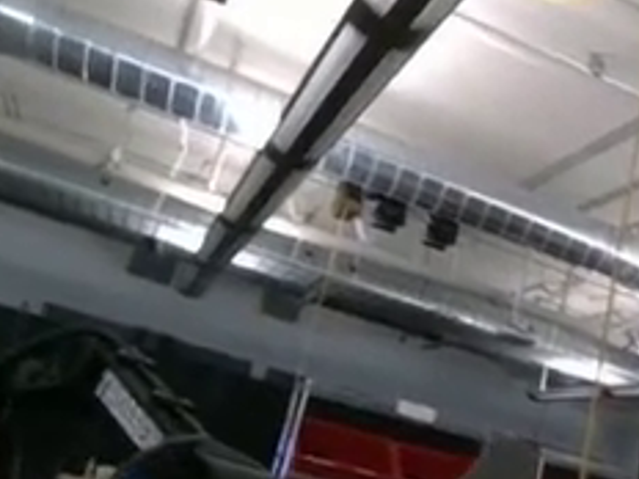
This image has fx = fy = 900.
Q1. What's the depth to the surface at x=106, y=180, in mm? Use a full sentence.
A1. The surface at x=106, y=180 appears at a camera distance of 4805 mm.

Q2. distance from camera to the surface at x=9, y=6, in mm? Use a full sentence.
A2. The z-distance from the camera to the surface at x=9, y=6 is 3578 mm.

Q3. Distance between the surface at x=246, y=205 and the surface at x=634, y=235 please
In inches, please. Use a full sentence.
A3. The Euclidean distance from the surface at x=246, y=205 to the surface at x=634, y=235 measures 77.8 in.

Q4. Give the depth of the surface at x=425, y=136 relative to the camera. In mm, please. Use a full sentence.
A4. The range from the camera to the surface at x=425, y=136 is 4140 mm.

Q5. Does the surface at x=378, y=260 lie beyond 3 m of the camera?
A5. Yes

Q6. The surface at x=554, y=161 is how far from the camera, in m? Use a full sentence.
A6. The surface at x=554, y=161 sits 3.988 m from the camera.

